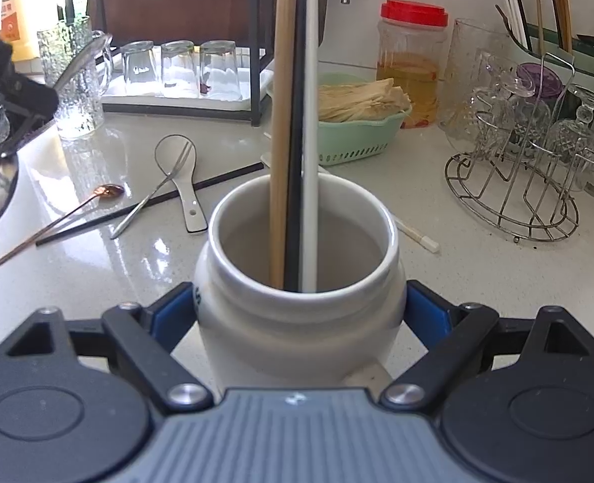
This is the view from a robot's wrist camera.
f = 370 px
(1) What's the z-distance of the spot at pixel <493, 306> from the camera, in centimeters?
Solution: Approx. 26.4 centimeters.
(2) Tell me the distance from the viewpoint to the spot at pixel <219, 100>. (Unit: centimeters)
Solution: Approx. 47.9 centimeters.
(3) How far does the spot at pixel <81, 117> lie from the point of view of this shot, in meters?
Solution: Approx. 0.435 meters.
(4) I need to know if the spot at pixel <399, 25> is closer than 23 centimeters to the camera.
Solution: No.
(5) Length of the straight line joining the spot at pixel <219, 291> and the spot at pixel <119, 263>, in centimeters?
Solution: Approx. 21.5 centimeters.
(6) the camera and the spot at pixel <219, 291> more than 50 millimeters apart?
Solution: Yes.
